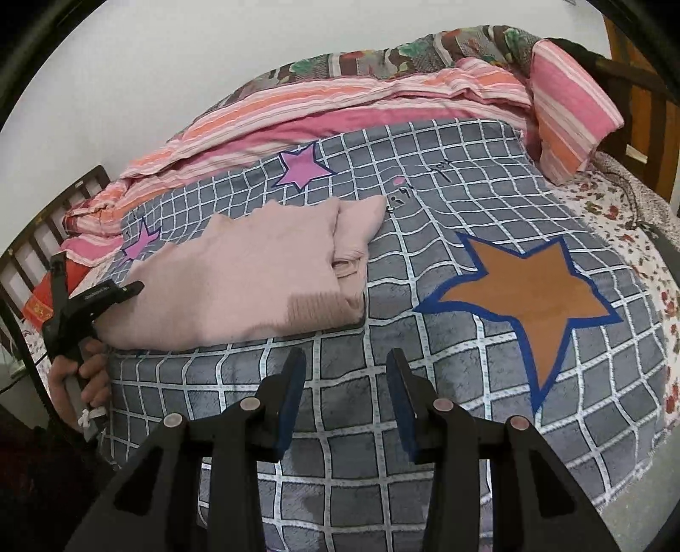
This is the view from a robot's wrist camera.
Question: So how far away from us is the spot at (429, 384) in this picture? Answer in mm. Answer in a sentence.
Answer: From the lens, the spot at (429, 384) is about 89 millimetres away.

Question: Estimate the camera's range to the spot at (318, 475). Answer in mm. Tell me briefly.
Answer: The depth of the spot at (318, 475) is 147 millimetres.

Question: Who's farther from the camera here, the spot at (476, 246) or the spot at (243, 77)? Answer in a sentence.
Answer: Depth comparison of the spot at (476, 246) and the spot at (243, 77): the farther is the spot at (243, 77).

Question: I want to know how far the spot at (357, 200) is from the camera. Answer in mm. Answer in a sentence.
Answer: The distance between the lens and the spot at (357, 200) is 347 millimetres.

